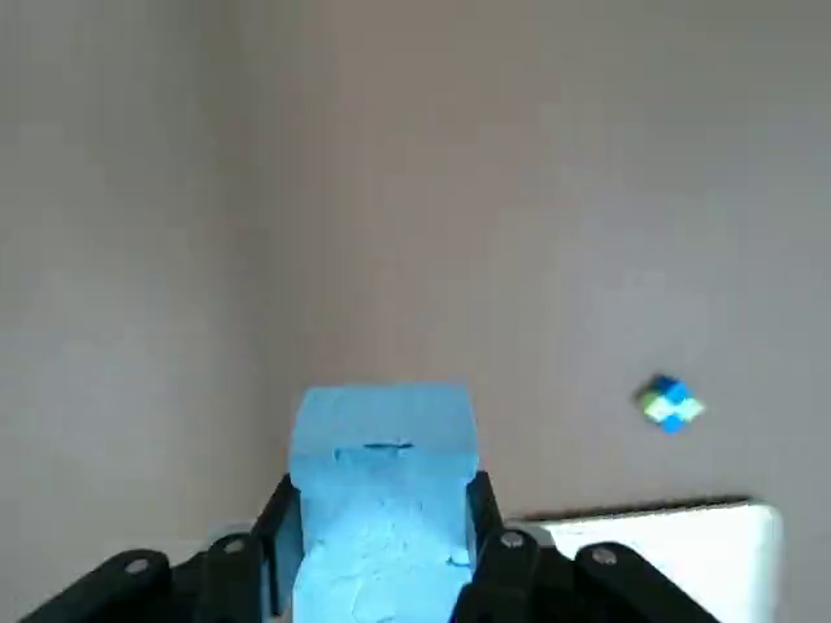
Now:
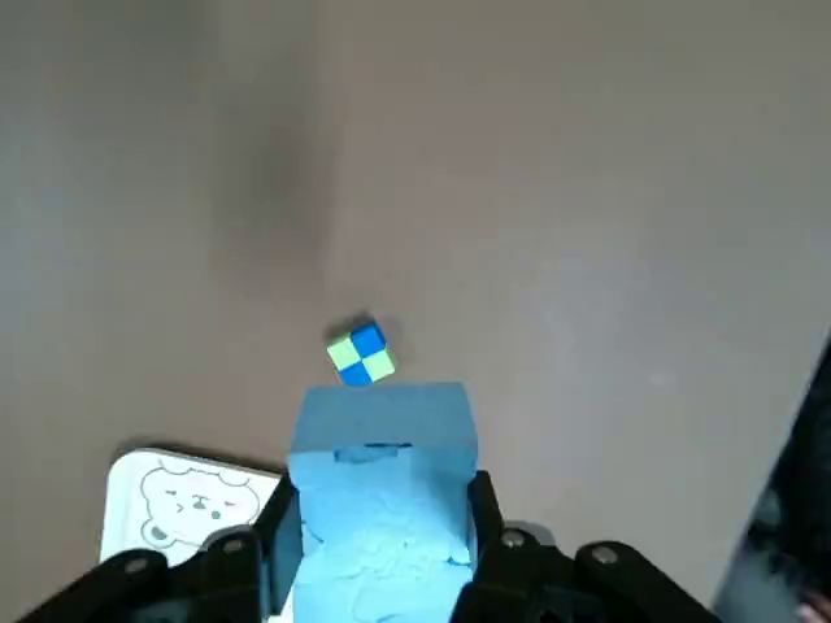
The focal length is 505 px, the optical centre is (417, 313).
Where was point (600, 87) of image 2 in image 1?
[803, 164]
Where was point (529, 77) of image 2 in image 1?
[748, 174]
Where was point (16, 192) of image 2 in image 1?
[393, 363]
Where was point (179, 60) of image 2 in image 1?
[496, 238]
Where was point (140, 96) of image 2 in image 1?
[472, 271]
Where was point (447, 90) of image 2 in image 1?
[690, 201]
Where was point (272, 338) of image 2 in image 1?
[591, 412]
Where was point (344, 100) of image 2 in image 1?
[618, 230]
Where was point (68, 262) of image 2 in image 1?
hidden
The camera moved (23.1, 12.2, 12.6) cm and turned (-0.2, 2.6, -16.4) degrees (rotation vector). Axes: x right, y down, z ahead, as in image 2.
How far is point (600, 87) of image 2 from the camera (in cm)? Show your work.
Match in image 1: (803, 164)
Lens distortion: small
With the camera's turn undone = (803, 164) rotated by (0.2, -2.6, 16.4) degrees = (794, 275)
Shift in x = 794 - 600 = 194 px
Pixels from centre = 794 - 417 = 377 px
Depth = (focal length · move right - pixels from centre · move ahead) / shift = (505 · 23.1 - 377 · 12.6) / 194 = (11665.5 - 4750.2) / 194 = 6915.3 / 194 = 35.6 cm
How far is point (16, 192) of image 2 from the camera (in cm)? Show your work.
Match in image 1: (393, 363)
Lens distortion: small
With the camera's turn undone = (393, 363) rotated by (0.2, -2.6, 16.4) degrees = (357, 349)
Shift in x = 357 - 16 = 341 px
Pixels from centre = 357 - 417 = -60 px
Depth = (focal length · move right - pixels from centre · move ahead) / shift = (505 · 23.1 - (-60) · 12.6) / 341 = (11665.5 - (-756)) / 341 = 12421.5 / 341 = 36.4 cm
